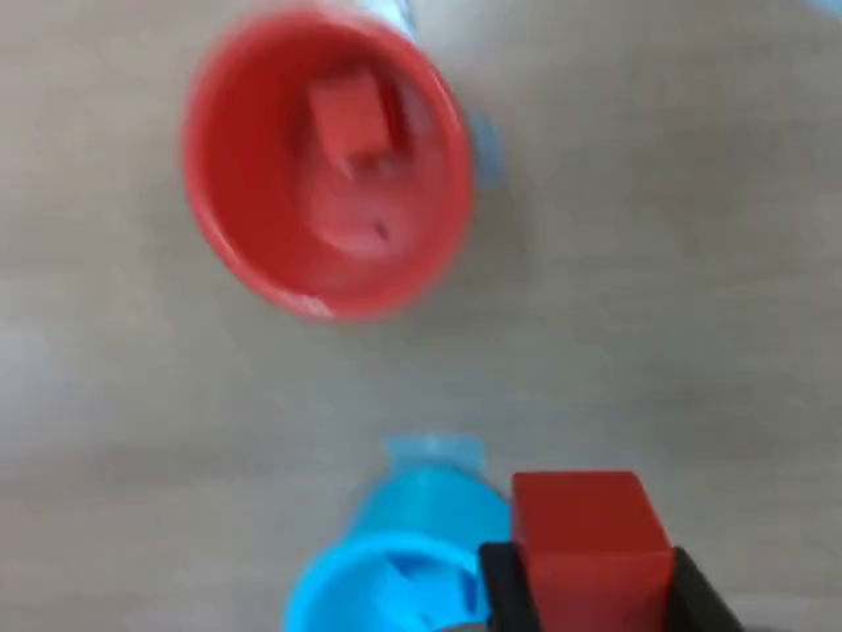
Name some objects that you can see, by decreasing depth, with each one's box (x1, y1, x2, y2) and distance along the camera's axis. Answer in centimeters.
1. blue cup: [282, 437, 509, 632]; 37.1 cm
2. blue tape: [384, 433, 485, 474]; 35.9 cm
3. red cup: [183, 9, 472, 320]; 32.5 cm

